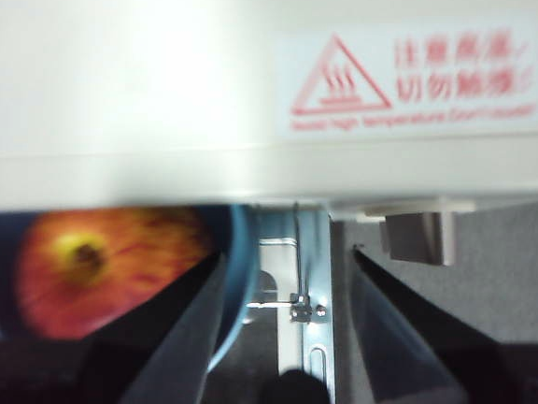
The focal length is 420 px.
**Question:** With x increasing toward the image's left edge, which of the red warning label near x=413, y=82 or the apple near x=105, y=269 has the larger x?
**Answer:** the apple

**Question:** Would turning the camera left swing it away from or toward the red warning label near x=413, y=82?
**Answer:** away from

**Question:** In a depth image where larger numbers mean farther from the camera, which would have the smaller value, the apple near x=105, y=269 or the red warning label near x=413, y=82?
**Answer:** the red warning label

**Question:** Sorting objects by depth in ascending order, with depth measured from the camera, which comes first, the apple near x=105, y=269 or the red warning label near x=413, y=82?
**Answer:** the red warning label

